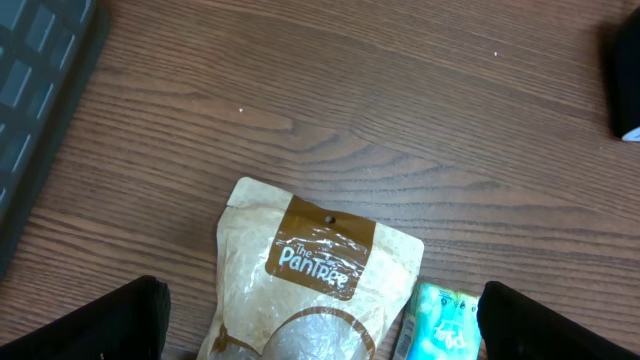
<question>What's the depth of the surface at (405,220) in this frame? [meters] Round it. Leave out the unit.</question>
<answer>0.27</answer>
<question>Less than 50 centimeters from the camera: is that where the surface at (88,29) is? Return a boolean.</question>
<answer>True</answer>
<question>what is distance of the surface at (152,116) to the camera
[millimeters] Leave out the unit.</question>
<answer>261</answer>
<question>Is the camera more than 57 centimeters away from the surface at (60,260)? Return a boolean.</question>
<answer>False</answer>
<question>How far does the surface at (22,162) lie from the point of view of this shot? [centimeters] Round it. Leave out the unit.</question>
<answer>21</answer>
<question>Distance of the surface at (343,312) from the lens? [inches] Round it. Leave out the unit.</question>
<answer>9</answer>
